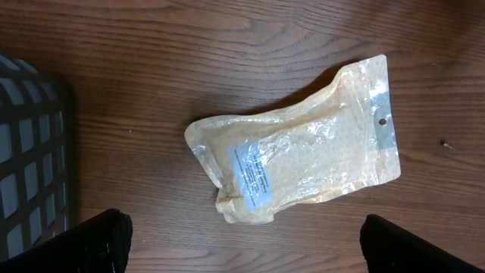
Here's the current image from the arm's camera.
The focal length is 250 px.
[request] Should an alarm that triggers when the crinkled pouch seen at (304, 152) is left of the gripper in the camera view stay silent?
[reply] yes
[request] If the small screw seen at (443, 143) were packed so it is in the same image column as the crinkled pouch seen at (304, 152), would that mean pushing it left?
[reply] yes
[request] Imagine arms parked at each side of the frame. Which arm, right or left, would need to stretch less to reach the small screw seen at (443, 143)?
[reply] right
